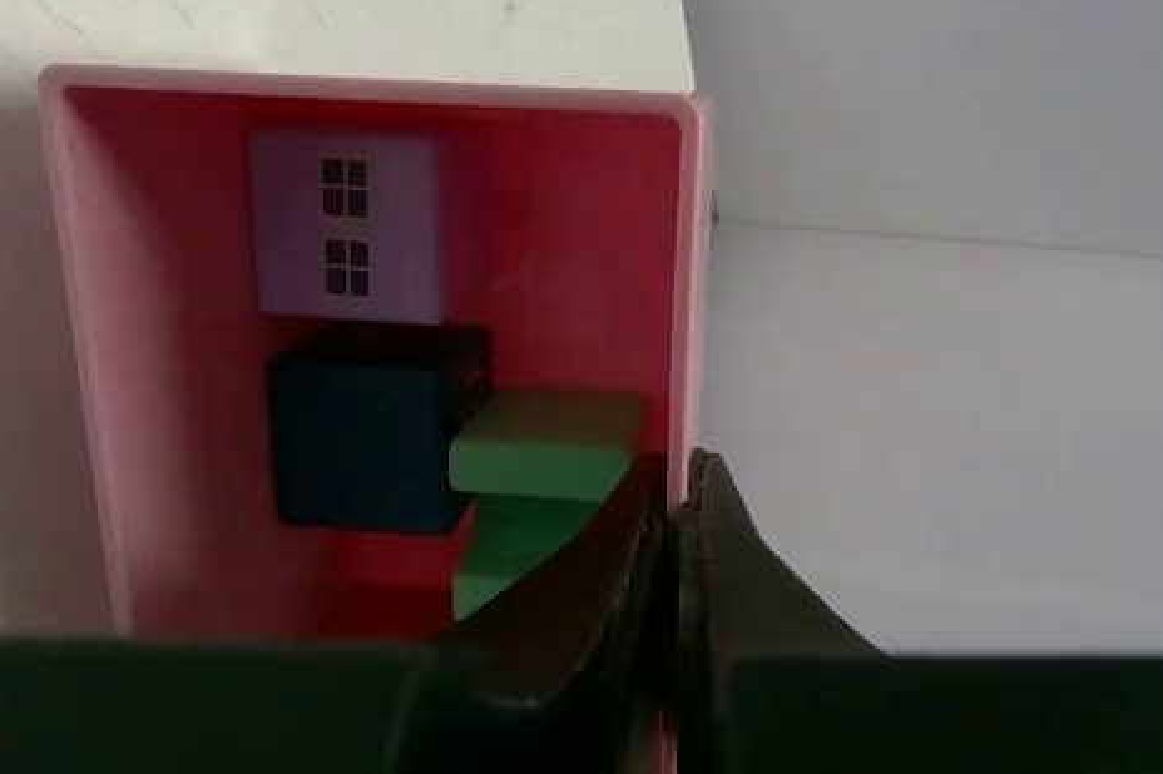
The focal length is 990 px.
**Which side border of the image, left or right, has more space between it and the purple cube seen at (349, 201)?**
right

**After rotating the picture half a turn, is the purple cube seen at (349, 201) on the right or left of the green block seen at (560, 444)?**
right

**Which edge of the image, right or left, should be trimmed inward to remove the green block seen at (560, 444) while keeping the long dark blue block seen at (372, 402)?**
right

